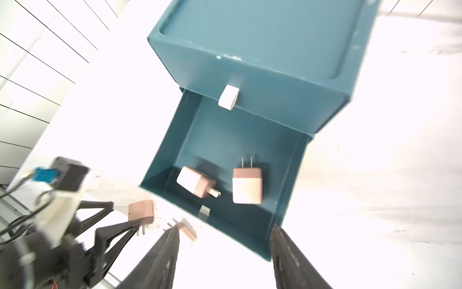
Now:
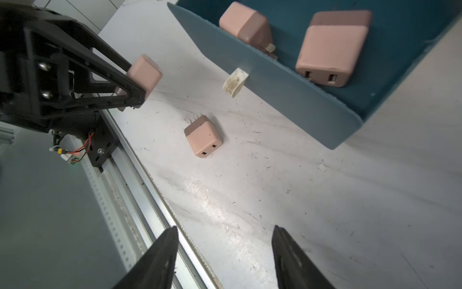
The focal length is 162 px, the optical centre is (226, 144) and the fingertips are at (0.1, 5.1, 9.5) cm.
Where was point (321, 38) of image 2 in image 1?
[241, 185]
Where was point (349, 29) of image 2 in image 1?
[253, 179]
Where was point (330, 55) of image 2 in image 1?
[248, 196]
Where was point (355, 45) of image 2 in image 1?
[258, 188]
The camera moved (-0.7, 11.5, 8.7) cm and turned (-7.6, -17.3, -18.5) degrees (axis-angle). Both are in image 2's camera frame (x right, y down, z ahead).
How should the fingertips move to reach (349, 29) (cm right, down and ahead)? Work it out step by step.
In image 1: (253, 179)
Lens distortion: small
Corrected for the turn = (253, 179) rotated by (7.6, 17.3, 18.5) degrees = (295, 175)
Shift in y = 175 − 29 = 146 px
Pixels from centre = 175 − 144 = 31 px
Depth = (focal length × move down − pixels from centre × move ahead) / shift = (162 × 11.5 − 31 × 8.7) / 146 = (1863 − 269.7) / 146 = 1593.3 / 146 = 10.9 cm
Right of the camera ≈ 8.4 cm
Down from the camera ≈ -7.3 cm
From the fingertips = (right, down, depth) − fingertips = (8.4, -7.3, 10.9) − (0.1, 5.1, 9.5) = (8.3, -12.4, 1.4) cm
Between the fingers? no
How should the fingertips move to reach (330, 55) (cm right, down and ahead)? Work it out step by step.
In image 1: (248, 196)
Lens distortion: small, but non-square pixels can throw off triangulation
Estimated depth ≈ 12.1 cm
Right of the camera ≈ 7.8 cm
Down from the camera ≈ -6.2 cm
From the fingertips = (right, down, depth) − fingertips = (7.8, -6.2, 12.1) − (0.1, 5.1, 9.5) = (7.7, -11.3, 2.6) cm
Between the fingers? no
